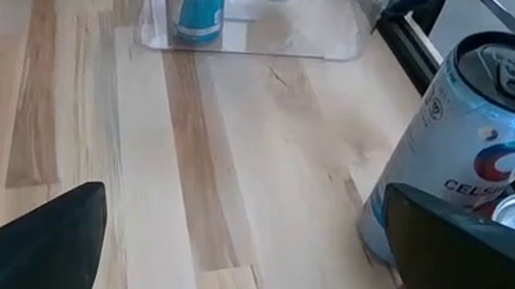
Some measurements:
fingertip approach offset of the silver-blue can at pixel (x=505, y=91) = 9.0 cm.
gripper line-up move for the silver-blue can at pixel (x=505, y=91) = 12.0 cm to the right, 0.3 cm up.
